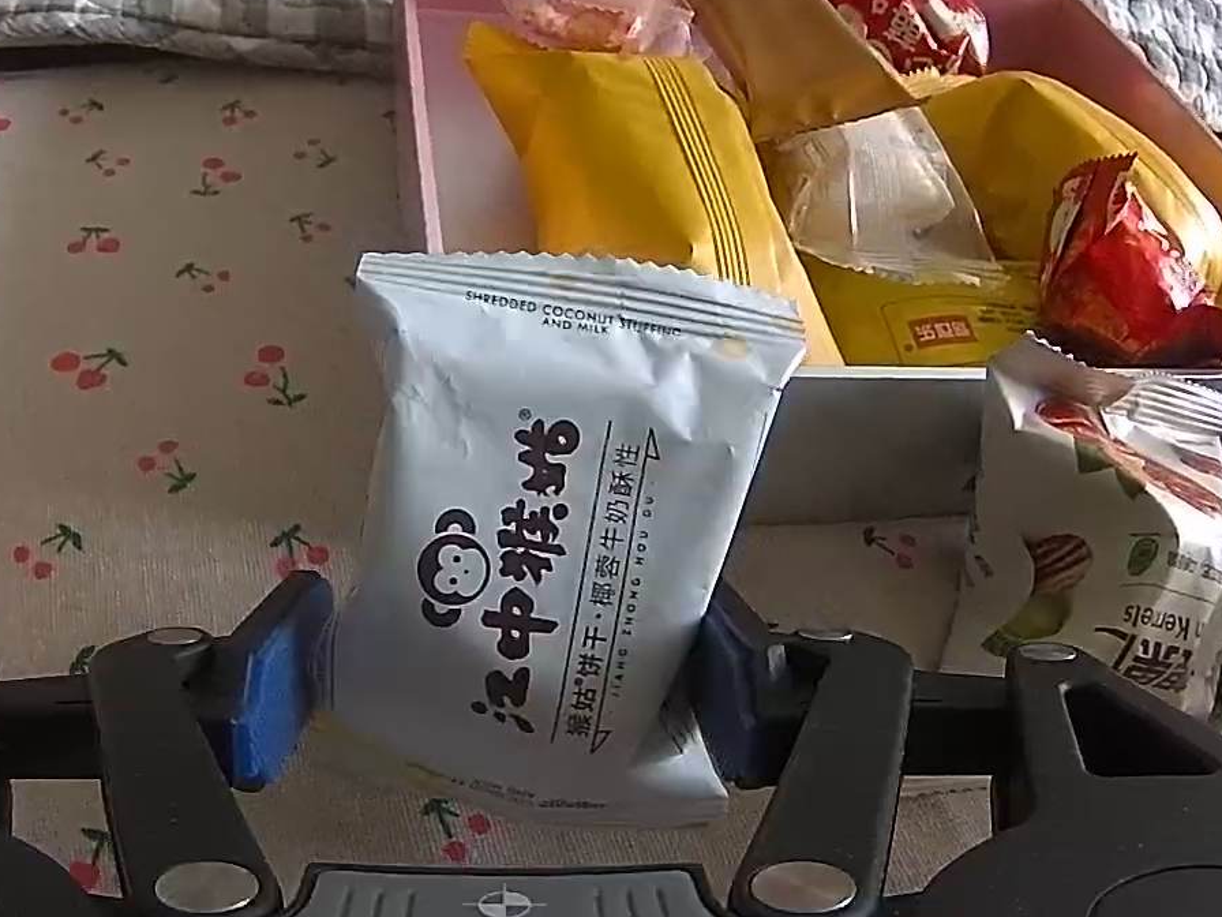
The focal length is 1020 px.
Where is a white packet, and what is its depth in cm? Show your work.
Location: (577, 414)
Endpoints: (537, 814), (585, 258)
Apparent size = √((585 - 537)² + (814 - 258)²) = 558 px
True size ≈ 7.3 cm
Distance = focal length × true size / apparent size = 1020 × 7.3 / 558 = 13.3 cm
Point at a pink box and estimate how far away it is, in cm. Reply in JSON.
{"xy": [858, 445], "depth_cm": 17.3}
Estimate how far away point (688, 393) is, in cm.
12.3
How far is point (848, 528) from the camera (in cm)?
19.2
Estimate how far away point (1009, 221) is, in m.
0.250
